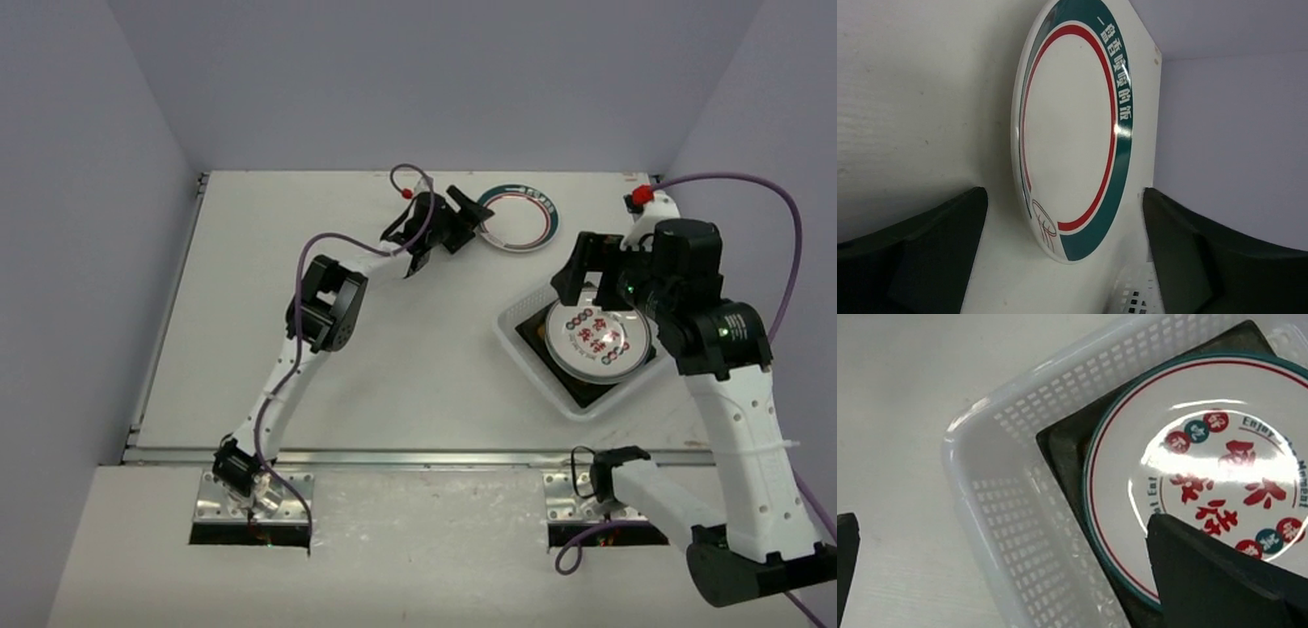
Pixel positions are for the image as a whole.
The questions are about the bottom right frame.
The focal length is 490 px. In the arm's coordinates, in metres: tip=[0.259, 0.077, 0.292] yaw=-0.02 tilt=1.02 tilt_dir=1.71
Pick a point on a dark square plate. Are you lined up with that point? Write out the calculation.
Dark square plate: pixel (1073, 449)
Where the gripper would land if lowered vertically: (1082, 526)
Offset right in the image ≈ -0.005 m
Offset up in the image ≈ 0.064 m
Image right, in the arm's axes = (cos(yaw), sin(yaw)) = (cos(-0.02), sin(-0.02)) = (1.000, -0.020)
Image up, in the arm's axes = (-sin(yaw), cos(yaw)) = (0.020, 1.000)
Move = offset right * image right + offset up * image up = -0.005 * (1.000, -0.020) + 0.064 * (0.020, 1.000) = (-0.004, 0.064) m
New position = tip + move = (0.259, 0.077) + (-0.004, 0.064) = (0.255, 0.141) m
Length of the move = sqrt((-0.004)^2 + 0.064^2) = 0.064 m
Lined up (within 0.02 m)? 0.064 >= 0.02, so no
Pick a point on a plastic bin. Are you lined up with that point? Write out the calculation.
Plastic bin: pixel (1025, 559)
Where the gripper would land if lowered vertically: (1082, 526)
Offset right in the image ≈ -0.042 m
Offset up in the image ≈ -0.026 m
Image right, in the arm's axes = (cos(yaw), sin(yaw)) = (cos(-0.02), sin(-0.02)) = (1.000, -0.020)
Image up, in the arm's axes = (-sin(yaw), cos(yaw)) = (0.020, 1.000)
Move = offset right * image right + offset up * image up = -0.042 * (1.000, -0.020) + (-0.026) * (0.020, 1.000) = (-0.043, -0.025) m
New position = tip + move = (0.259, 0.077) + (-0.043, -0.025) = (0.216, 0.052) m
Length of the move = sqrt((-0.043)^2 + (-0.025)^2) = 0.050 m
Lined up (within 0.02 m)? 0.050 >= 0.02, so no
